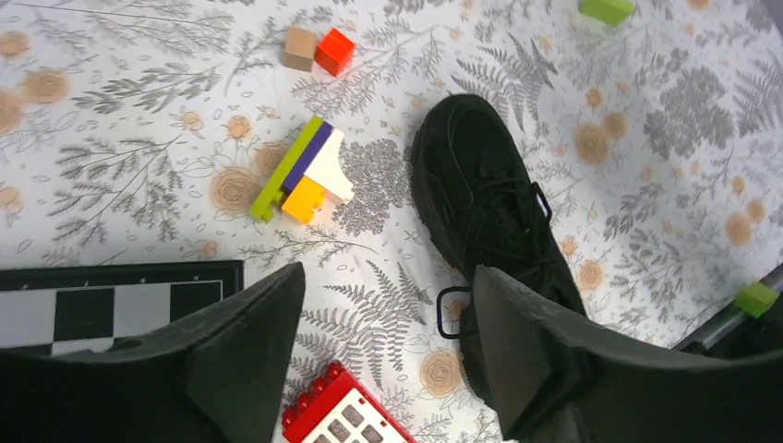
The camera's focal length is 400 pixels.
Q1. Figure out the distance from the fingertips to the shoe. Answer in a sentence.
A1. The shoe sits 17 cm from the gripper's fingertips.

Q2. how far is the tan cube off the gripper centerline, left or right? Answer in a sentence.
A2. The side offset from the fingertips to the tan cube works out to 8 cm left.

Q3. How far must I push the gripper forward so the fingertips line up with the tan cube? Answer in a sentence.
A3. The forward distance from the fingertips along the tool axis to the tan cube is 25 cm.

